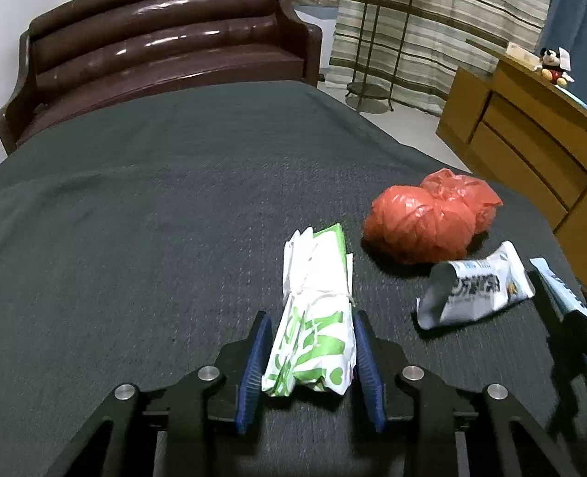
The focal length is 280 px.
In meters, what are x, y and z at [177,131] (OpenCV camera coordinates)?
(-0.131, -0.120, 0.286)

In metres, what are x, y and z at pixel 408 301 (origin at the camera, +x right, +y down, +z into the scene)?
(0.064, 0.035, 0.147)

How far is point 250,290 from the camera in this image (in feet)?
0.48

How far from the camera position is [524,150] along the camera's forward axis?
0.91m

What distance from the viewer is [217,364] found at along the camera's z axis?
0.267ft

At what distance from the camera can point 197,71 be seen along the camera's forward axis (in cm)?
122.8

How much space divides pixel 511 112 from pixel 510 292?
52.00 inches

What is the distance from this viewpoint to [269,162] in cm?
22.3

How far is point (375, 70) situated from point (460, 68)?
25.50 inches

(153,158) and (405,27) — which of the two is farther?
(405,27)

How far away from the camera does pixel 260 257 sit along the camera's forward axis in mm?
162

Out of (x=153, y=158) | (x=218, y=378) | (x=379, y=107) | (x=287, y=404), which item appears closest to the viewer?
(x=218, y=378)

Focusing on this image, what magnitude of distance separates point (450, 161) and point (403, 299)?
5.023ft

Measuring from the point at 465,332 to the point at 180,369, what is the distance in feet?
0.50

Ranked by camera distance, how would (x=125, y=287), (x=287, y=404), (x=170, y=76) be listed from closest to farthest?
(x=287, y=404), (x=125, y=287), (x=170, y=76)

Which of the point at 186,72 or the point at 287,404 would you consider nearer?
the point at 287,404

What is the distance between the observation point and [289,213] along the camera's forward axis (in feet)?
0.61

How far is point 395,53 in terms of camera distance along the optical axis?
1.52m

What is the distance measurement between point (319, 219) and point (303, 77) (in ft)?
5.20

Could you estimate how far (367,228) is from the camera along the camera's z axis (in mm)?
163

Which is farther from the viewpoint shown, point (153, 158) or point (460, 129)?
point (460, 129)

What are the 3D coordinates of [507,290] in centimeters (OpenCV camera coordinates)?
(12.7, 3.0, 13.3)

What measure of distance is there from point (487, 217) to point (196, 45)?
6.168ft
